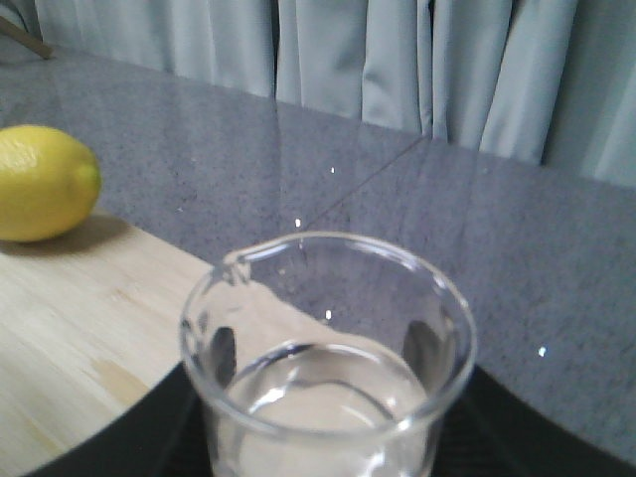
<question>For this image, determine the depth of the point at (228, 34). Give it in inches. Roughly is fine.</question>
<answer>25 inches</answer>
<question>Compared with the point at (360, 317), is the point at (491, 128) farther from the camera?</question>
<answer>yes</answer>
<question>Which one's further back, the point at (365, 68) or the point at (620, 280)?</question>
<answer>the point at (365, 68)</answer>
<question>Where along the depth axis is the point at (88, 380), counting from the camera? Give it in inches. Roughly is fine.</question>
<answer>8 inches</answer>
